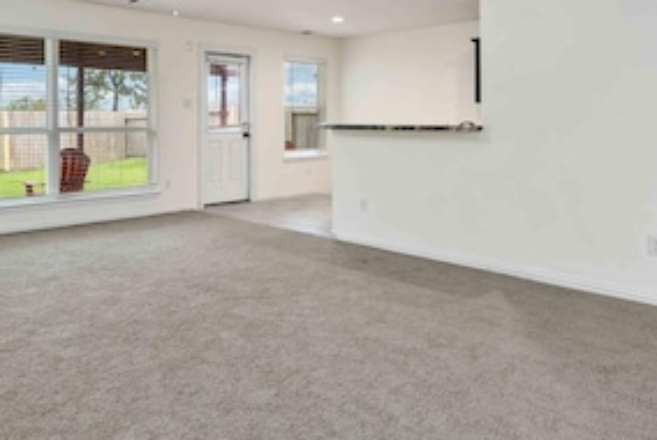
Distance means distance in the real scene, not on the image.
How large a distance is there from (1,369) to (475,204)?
3286 millimetres

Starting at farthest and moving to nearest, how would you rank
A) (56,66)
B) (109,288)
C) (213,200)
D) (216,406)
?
(213,200)
(56,66)
(109,288)
(216,406)

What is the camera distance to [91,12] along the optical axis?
19.6 ft

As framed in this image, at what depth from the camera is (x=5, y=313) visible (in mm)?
3402

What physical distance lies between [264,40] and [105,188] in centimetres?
301

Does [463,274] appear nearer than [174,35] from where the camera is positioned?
Yes

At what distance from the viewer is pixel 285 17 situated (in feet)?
22.8

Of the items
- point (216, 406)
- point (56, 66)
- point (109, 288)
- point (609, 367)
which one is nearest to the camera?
point (216, 406)

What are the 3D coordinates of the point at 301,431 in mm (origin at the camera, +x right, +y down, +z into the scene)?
(-109, 735, 2236)

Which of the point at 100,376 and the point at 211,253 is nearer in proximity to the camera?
the point at 100,376

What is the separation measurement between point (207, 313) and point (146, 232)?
2630mm

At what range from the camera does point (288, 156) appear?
8.50 meters

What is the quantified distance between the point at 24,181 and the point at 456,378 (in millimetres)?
5043

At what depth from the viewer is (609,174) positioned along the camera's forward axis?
3.86 metres

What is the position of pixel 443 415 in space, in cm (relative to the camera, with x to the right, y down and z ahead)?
(41, 71, 238)

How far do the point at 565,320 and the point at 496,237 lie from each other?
1.07 metres

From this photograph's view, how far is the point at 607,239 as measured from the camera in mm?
3939

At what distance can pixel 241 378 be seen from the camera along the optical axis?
265 cm

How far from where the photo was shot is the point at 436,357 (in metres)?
2.91

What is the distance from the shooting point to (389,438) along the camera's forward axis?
221 centimetres

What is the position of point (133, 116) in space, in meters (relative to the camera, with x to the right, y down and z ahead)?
(-2.34, -1.24, 6.70)

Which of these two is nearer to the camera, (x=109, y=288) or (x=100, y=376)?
(x=100, y=376)

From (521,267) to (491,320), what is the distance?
1.03 m
